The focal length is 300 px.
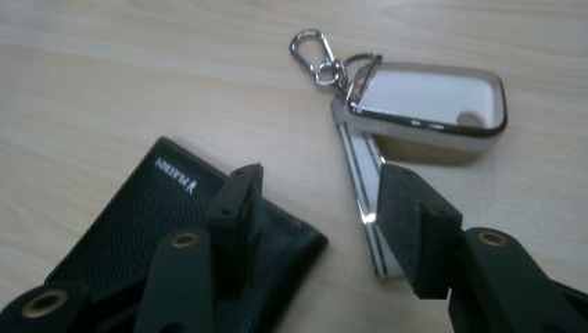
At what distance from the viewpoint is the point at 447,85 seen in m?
0.138

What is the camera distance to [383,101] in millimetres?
141

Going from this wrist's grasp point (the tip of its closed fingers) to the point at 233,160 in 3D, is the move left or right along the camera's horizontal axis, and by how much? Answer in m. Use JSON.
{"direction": "left", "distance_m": 0.042}

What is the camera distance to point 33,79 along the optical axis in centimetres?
23.7

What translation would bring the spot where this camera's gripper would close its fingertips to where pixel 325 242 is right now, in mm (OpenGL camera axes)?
(6, -29, -29)

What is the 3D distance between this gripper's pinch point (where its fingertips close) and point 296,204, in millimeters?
42

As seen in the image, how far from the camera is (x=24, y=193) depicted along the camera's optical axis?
20.2cm

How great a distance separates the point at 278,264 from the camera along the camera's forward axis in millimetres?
140

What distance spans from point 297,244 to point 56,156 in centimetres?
18.1

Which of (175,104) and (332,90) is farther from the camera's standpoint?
(175,104)

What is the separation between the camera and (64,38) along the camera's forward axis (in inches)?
9.56

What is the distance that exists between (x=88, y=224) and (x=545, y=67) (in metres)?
0.257

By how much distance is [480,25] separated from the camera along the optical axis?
15.2 centimetres

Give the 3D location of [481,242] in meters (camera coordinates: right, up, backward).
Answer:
(0.041, -0.016, -0.065)

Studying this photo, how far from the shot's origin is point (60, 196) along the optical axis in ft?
0.634

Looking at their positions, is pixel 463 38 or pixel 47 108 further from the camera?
pixel 47 108

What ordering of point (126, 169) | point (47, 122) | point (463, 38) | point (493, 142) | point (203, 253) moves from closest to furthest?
point (203, 253) → point (493, 142) → point (463, 38) → point (126, 169) → point (47, 122)

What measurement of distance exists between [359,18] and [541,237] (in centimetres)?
13.9

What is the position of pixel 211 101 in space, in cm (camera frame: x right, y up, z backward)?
(-5.0, 4.0, -18.5)

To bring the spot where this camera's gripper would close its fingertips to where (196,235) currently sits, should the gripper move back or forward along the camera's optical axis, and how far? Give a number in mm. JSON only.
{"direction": "back", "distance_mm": 42}

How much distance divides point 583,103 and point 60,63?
0.329 m

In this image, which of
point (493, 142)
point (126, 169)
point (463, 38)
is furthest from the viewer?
point (126, 169)

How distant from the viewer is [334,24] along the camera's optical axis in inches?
6.96

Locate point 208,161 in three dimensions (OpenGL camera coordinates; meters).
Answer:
(-0.048, 0.003, -0.172)

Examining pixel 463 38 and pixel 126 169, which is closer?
pixel 463 38

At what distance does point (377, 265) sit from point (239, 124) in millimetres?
105

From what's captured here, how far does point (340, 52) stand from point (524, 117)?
0.312 ft
